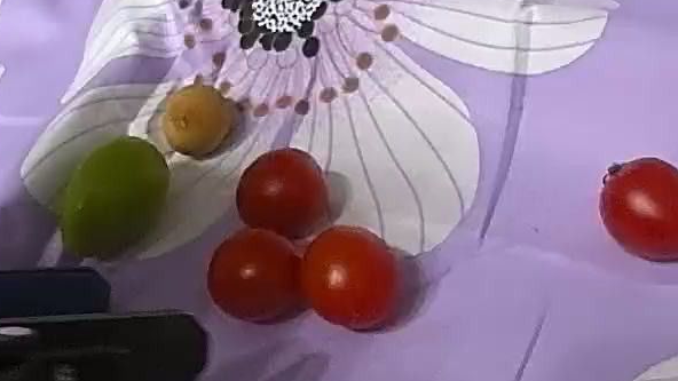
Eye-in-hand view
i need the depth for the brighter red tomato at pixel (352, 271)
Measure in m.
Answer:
approximately 0.187 metres
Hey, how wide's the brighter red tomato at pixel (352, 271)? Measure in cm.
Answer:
approximately 2.6 centimetres
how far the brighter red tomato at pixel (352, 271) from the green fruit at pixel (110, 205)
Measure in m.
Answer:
approximately 0.090 metres
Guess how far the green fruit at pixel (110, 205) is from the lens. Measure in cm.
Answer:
approximately 22.1 centimetres
